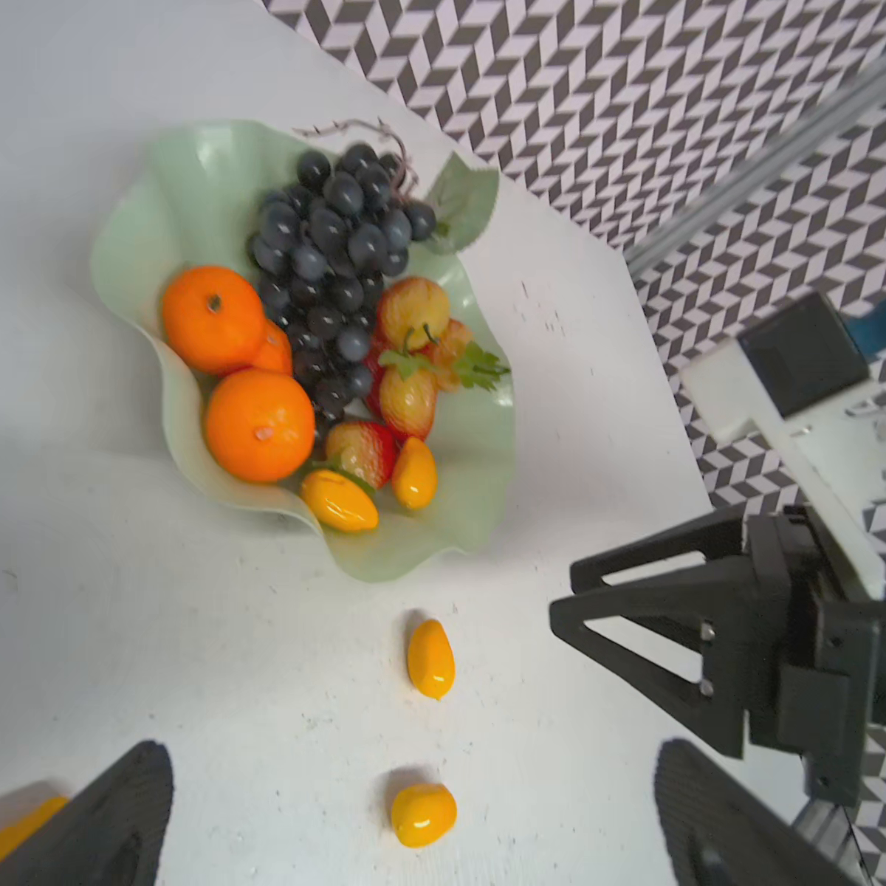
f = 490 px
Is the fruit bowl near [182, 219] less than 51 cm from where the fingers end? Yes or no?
Yes
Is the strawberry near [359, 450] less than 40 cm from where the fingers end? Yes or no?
Yes
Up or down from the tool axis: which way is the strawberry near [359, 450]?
Down
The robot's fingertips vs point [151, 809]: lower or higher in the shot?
Higher
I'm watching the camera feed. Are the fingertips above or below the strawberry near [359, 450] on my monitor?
Below
